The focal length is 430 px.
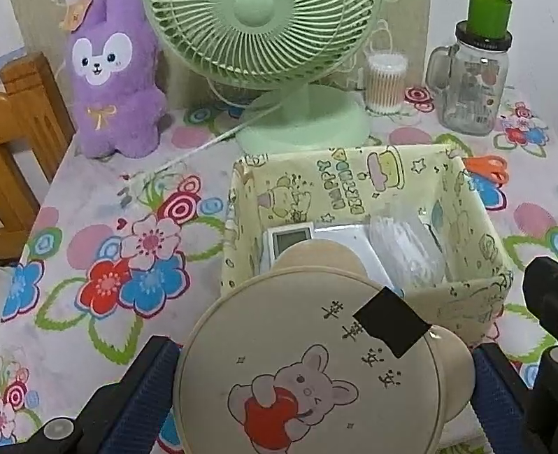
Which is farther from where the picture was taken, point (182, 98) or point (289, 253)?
point (182, 98)

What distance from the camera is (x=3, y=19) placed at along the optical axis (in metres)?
0.48

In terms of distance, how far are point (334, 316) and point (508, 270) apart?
19.9cm

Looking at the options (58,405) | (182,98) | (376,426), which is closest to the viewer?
(376,426)

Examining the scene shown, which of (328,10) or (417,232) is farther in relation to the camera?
(417,232)

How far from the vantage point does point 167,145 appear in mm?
560

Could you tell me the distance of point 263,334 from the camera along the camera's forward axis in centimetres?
11.5

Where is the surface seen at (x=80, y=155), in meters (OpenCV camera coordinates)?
(-0.289, -0.102, 0.570)

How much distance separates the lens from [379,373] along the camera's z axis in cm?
10.6

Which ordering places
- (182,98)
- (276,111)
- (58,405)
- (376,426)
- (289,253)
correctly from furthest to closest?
(182,98) → (276,111) → (58,405) → (289,253) → (376,426)

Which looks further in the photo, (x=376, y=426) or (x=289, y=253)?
(x=289, y=253)

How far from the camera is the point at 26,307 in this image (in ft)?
1.30

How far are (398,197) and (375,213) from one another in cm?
2.7

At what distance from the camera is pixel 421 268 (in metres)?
0.36

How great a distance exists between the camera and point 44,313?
39.0cm

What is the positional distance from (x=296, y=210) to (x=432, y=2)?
0.38 metres

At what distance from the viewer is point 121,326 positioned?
1.227 ft

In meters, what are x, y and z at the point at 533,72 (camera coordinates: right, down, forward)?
(0.423, -0.264, 0.601)

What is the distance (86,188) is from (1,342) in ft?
0.74

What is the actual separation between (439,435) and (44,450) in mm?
93

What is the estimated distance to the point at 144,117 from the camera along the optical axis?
0.52 meters

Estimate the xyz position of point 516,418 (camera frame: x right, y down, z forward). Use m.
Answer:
(0.049, 0.041, 0.074)

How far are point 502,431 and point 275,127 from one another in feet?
1.56
